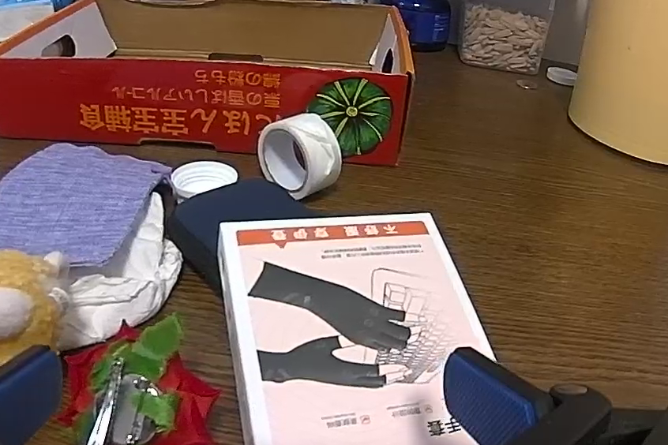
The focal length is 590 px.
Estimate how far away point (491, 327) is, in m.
0.273
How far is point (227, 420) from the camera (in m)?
0.227
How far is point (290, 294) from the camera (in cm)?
22.0
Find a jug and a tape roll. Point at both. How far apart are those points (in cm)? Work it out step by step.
Jug: pixel (658, 26), depth ≈ 37.8 cm
Tape roll: pixel (312, 147), depth ≈ 34.4 cm
Difference in the image plane ≈ 31.6 cm
Depth difference = 37.8 - 34.4 = 3.4 cm
Distance = √(difference in the image plane² + depth difference²) = √(31.6² + 3.4²) = 31.8 cm
